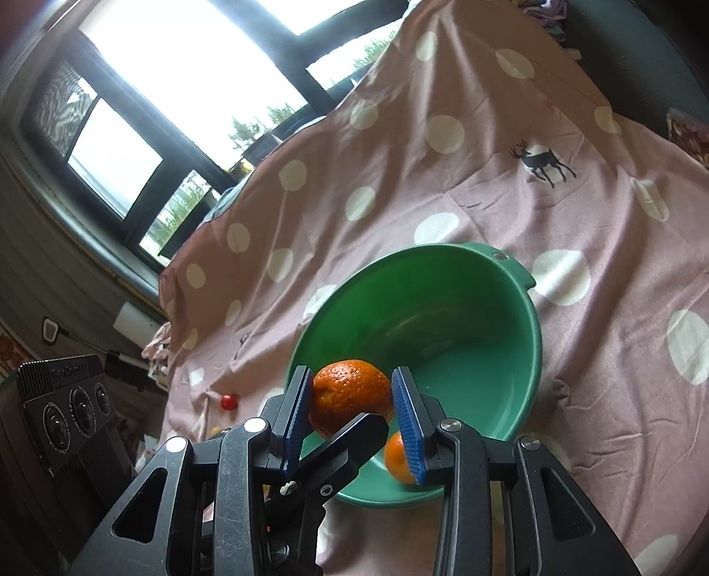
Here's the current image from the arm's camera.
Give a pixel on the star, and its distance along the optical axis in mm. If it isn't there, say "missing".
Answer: missing
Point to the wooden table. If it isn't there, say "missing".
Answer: missing
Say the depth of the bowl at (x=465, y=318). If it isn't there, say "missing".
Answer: 238 millimeters
